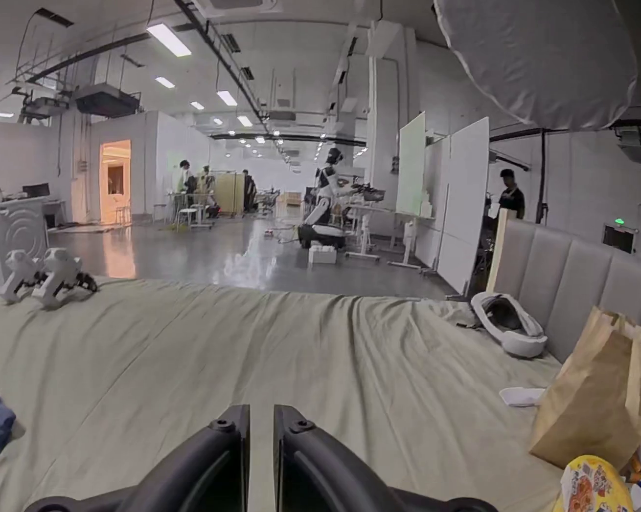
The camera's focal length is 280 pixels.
Between the spot at pixel [422, 467] and the spot at pixel [398, 126], the one lying at greater depth is the spot at pixel [398, 126].
The distance of the spot at pixel [226, 72] from the spot at pixel [398, 126] is about 4.22 m.
The depth of the spot at pixel [371, 177] is 5.61 m.
In this image, the depth of the spot at pixel [202, 245] is roughly 4.00 m.
The spot at pixel [226, 72] has a depth from the camera of 5.76 m.
The segment joining the spot at pixel [338, 55] and the spot at pixel [202, 245] has a length of 5.51 m.
The distance from the camera to the spot at pixel [308, 144] is 6.71 m.
